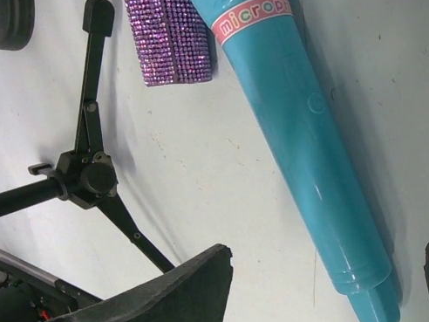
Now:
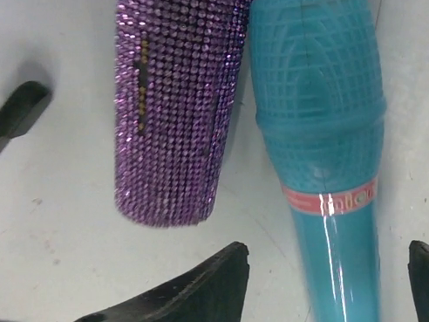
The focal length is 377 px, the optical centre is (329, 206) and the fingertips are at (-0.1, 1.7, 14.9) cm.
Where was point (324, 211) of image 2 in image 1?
[226, 36]
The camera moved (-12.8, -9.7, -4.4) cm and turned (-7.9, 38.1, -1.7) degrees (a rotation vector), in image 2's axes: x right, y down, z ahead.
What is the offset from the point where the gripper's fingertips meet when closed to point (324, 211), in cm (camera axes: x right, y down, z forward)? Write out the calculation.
Same point in image 1: (226, 36)
Lens distortion: small
With the camera's turn undone = (226, 36) rotated by (7.9, -38.1, 1.7) degrees = (-210, -186)
Disparity in x = -210 - 324 = -534 px
Pixels from centre = -210 - 329 = -539 px
Depth = (focal length * move right - pixels from centre * move ahead) / disparity = (377 * (-12.8) - (-539) * (-4.4)) / (-534) = (-4825.6 - 2371.6) / (-534) = -7197.2 / (-534) = 13.5 cm
Right of the camera = (x - centre x) * depth / focal length = (324 - 329) * 13.5 / 377 = -0.2 cm
Down from the camera = (y - centre y) * depth / focal length = (211 - 206) * 13.5 / 377 = 0.2 cm
From the fingertips = (right, down, depth) - fingertips = (-0.2, 0.2, 13.5) - (-0.1, 1.7, 14.9) = (-0.1, -1.5, -1.4) cm
Is that point where the fingertips would close? no
